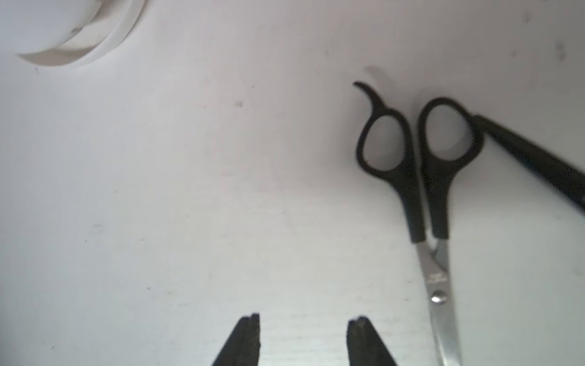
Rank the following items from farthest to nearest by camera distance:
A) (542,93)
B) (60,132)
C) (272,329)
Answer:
(60,132), (272,329), (542,93)

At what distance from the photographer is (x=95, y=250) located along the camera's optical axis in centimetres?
19.2

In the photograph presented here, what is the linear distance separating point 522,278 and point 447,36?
0.351 ft

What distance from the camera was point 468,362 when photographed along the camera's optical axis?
14.3cm

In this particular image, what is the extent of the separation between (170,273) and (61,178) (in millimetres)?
95

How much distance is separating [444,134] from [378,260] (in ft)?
0.211

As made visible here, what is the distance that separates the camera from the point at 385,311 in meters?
0.151

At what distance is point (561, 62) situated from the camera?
0.124 metres

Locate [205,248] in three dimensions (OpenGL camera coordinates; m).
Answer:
(-0.049, -0.034, -0.173)

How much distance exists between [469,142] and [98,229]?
0.213 meters

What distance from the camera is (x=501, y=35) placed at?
129 mm

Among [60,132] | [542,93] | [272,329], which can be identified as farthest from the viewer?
[60,132]

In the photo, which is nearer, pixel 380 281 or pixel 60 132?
pixel 380 281

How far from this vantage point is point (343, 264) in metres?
0.154

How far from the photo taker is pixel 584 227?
0.418 ft

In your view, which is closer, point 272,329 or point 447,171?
point 447,171

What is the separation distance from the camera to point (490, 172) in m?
0.134

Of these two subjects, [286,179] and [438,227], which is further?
[286,179]

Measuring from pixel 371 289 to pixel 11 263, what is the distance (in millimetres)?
235

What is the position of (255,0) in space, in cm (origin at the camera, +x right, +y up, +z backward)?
(-2.0, 9.1, -15.5)

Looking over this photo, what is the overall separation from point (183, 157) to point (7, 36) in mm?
96

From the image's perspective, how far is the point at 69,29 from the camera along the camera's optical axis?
15.2 cm

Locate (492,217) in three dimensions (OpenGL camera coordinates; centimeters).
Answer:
(9.0, -1.4, -13.6)
